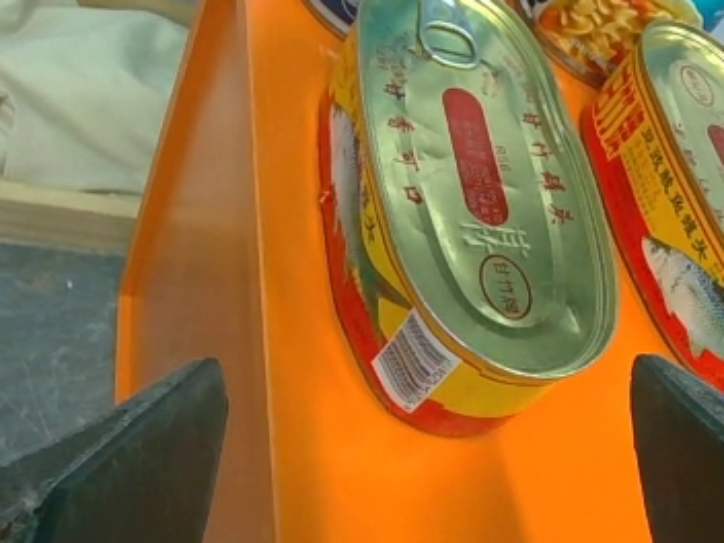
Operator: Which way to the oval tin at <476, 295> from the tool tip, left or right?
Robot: right
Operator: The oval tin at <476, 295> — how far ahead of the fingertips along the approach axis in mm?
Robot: 40
